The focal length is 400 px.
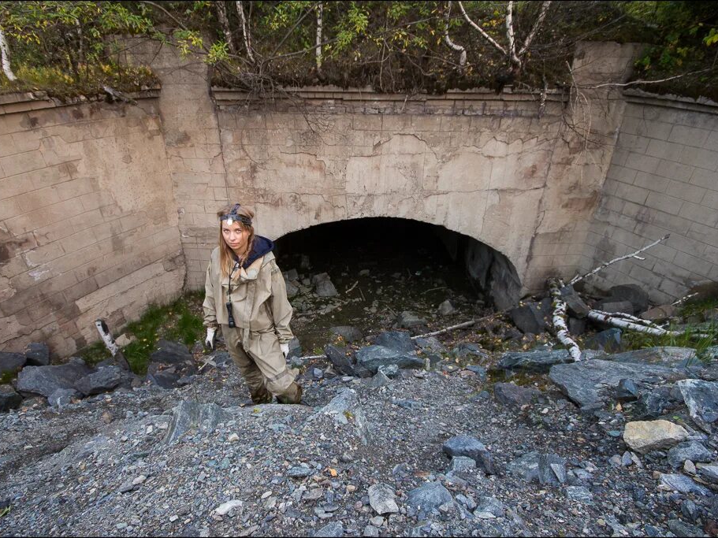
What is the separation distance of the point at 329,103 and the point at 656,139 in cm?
411

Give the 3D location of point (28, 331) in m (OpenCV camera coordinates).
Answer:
(-3.78, 0.71, 4.47)

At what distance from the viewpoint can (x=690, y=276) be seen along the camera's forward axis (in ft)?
17.2

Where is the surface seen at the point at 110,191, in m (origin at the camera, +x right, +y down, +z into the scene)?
(-3.16, -0.98, 5.01)

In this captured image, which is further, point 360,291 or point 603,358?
point 360,291

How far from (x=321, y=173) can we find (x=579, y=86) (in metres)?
3.47

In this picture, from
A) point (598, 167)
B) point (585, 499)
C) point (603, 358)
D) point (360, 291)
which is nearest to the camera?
point (585, 499)

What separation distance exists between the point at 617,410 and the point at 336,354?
2644mm

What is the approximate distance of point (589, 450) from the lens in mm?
2820

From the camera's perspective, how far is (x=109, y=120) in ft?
15.8

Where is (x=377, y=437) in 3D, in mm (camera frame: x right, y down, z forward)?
(133, 1223, 2942)

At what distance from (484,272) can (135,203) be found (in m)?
5.88

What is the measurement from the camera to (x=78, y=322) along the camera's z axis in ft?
16.2

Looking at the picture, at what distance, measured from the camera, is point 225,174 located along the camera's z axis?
563 centimetres

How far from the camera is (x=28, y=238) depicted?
169 inches

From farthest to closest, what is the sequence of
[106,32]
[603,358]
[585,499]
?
[106,32] → [603,358] → [585,499]

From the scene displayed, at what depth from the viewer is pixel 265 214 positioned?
5895 mm

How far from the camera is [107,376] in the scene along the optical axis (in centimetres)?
423

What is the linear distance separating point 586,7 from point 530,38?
3.50 feet

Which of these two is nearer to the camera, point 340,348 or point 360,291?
point 340,348

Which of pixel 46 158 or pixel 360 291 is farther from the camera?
pixel 360 291

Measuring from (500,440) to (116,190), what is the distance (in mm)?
5157

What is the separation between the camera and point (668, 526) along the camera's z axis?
2.19m
